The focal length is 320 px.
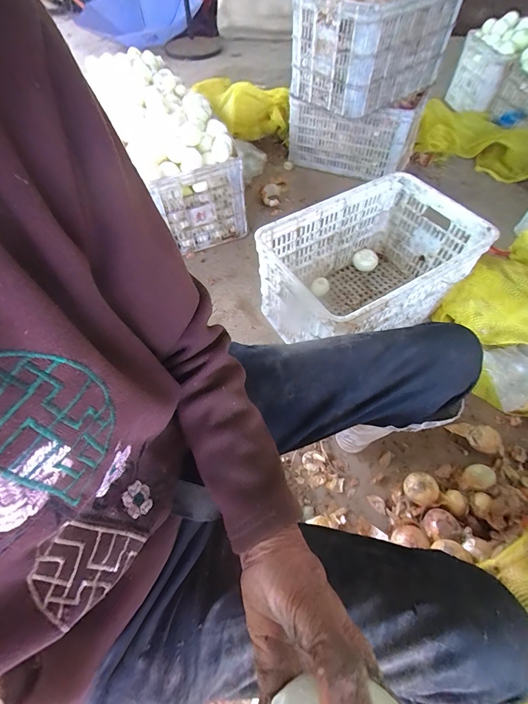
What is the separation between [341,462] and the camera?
0.764m

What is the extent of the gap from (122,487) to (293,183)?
1.508 m

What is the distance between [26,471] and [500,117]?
1.712m

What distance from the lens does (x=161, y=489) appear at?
0.256 metres

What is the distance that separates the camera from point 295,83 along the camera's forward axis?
47.06 inches

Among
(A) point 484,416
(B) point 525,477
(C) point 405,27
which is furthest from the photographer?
(C) point 405,27

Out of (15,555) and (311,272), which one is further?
(311,272)

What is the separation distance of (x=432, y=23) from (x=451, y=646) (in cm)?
153.9

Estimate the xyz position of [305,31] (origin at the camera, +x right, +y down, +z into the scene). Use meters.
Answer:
(0.140, -1.082, 1.077)

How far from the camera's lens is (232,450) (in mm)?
260

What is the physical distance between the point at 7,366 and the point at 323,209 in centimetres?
86.7

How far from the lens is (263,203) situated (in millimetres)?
1288

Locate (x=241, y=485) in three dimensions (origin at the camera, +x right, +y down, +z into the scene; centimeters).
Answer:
(-1.7, 10.4, 24.9)

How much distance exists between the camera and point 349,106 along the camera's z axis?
3.530 feet

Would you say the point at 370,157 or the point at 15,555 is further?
the point at 370,157

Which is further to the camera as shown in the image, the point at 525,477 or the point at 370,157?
the point at 370,157

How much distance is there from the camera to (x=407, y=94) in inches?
45.95

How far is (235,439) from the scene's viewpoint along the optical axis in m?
0.265

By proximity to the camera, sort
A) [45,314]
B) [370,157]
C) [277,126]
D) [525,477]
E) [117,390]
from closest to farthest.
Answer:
[45,314], [117,390], [525,477], [370,157], [277,126]

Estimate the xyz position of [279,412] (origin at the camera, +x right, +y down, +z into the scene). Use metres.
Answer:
(0.019, 0.073, 0.383)

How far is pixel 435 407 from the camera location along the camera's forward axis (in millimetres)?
404

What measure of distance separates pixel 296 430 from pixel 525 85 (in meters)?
1.409

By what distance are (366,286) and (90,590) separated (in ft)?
3.275
